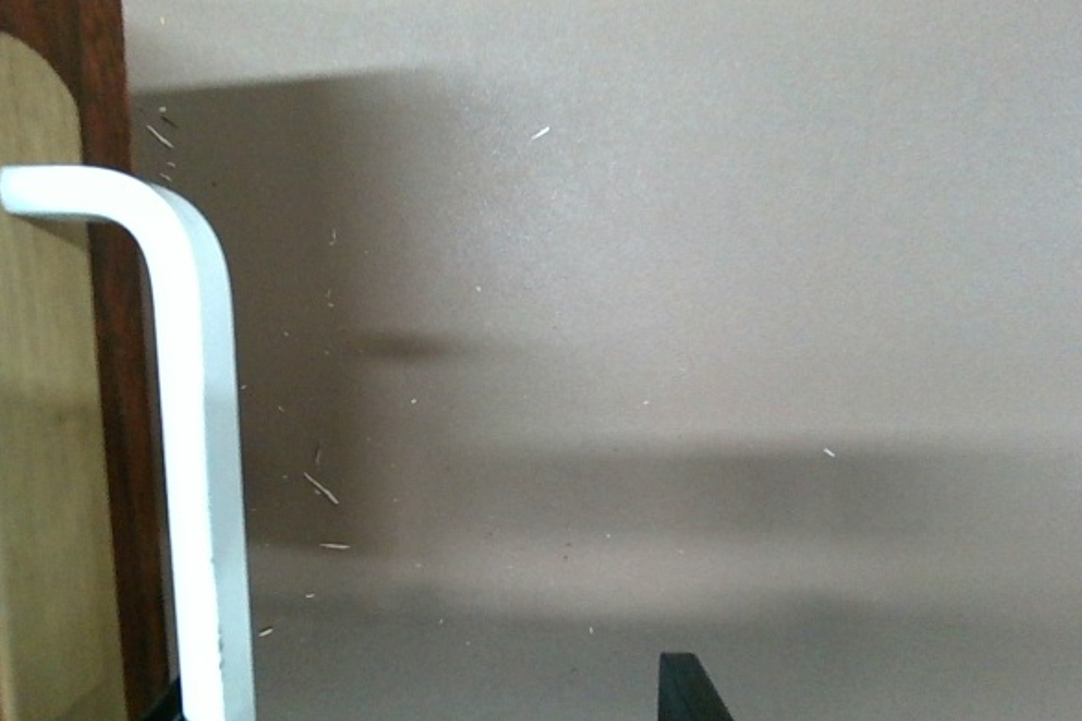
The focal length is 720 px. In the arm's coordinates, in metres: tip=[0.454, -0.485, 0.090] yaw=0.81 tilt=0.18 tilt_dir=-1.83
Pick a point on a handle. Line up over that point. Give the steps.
Handle: pixel (205, 472)
Spot straight below the gripper: (512, 531)
Error right in the image ≈ -0.026 m
Error up in the image ≈ 0.061 m
Image right, in the arm's axes = (cos(yaw), sin(yaw)) = (cos(0.81), sin(0.81)) = (0.689, 0.724)
Image up, in the arm's axes = (-sin(yaw), cos(yaw)) = (-0.724, 0.689)
Move = error right × image right + error up × image up = -0.026 × (0.689, 0.724) + 0.061 × (-0.724, 0.689) = (-0.062, 0.023) m
Target = tip + move = (0.454, -0.485) + (-0.062, 0.023) = (0.392, -0.462) m
Length of the move = √((-0.062)² + 0.023²) = 0.066 m
Lined up already (within 0.02 m)? 0.066 ≥ 0.02, so no
